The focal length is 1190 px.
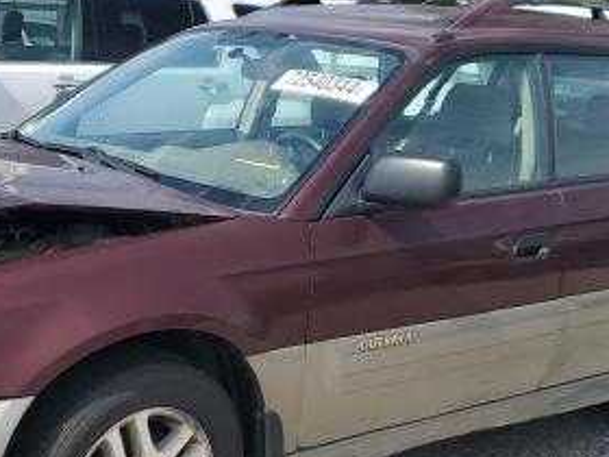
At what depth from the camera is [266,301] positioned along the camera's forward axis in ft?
11.2

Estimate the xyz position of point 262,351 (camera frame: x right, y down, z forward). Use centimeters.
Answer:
(-12, 36, 343)

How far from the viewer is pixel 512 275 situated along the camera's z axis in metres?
4.18

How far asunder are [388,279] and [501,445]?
1.67 metres

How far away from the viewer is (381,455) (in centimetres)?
391

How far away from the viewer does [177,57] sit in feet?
15.1

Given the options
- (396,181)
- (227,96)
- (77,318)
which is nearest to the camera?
(77,318)

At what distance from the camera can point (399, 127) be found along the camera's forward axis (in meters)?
3.92

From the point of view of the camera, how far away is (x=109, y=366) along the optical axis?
10.3ft

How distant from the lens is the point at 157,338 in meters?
3.32

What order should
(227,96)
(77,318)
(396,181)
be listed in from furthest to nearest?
(227,96)
(396,181)
(77,318)

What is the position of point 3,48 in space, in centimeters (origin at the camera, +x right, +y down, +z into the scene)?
(-182, -108, 728)

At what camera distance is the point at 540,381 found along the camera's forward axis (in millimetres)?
4476

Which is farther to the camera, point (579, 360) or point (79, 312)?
point (579, 360)

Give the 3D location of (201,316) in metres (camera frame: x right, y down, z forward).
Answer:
(-0.28, 0.24, 3.26)

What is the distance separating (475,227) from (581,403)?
1.09 metres

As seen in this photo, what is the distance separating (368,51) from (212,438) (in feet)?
4.91

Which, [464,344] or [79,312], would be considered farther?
[464,344]

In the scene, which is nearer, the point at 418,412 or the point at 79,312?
the point at 79,312

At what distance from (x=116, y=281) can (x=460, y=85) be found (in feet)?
5.31

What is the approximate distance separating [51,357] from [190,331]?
20.2 inches

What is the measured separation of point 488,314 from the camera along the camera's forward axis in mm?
4118

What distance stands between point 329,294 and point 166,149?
2.70ft
